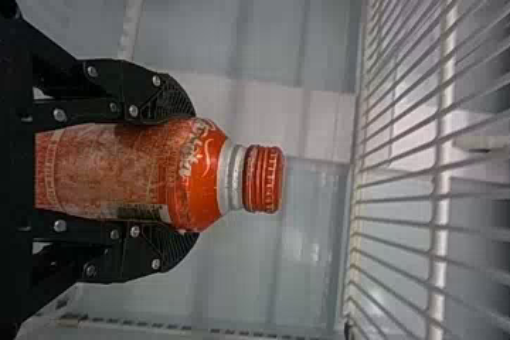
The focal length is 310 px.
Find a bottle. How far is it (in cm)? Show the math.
Location: (167, 173)
Opposite edges: (160, 125), (160, 221)
Span in pixels = 221 - 125 = 96 px
True span ~ 4.6 cm
Depth = focal length * true span / span in pixels = 310 * 4.6 / 96 = 14.9 cm
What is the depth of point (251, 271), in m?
0.340
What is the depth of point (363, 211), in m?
0.349
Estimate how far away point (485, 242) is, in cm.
36.6
